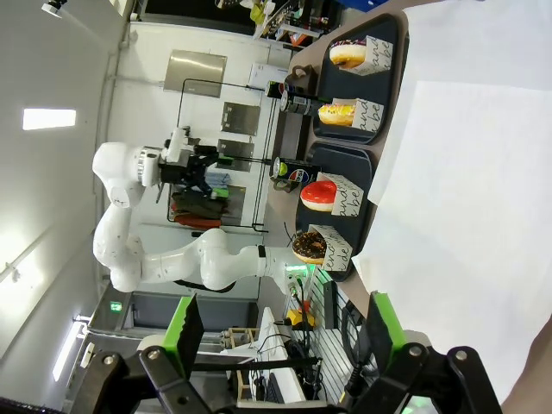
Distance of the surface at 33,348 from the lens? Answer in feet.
6.9 feet.

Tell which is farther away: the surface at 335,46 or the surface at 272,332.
The surface at 272,332.

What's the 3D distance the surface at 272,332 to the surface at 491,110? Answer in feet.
3.8 feet.

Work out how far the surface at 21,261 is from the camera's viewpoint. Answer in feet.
6.8 feet.

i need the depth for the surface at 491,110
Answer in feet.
0.9 feet.

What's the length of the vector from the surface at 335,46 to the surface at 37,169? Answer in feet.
9.7 feet.

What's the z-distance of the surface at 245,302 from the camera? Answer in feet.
15.0 feet.

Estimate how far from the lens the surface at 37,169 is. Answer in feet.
7.5 feet.

